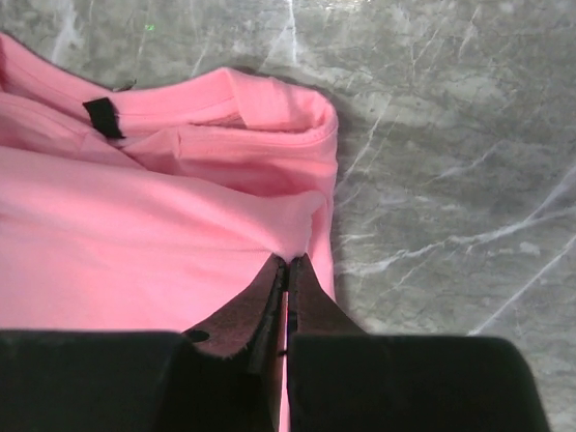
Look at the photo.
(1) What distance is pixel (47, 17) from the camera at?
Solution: about 0.198 m
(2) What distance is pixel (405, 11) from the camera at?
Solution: about 0.150 m
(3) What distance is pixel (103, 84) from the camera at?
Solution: about 0.205 m
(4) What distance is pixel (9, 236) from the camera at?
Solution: about 0.244 m
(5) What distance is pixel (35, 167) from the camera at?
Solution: about 0.207 m
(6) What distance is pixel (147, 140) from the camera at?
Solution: about 0.202 m
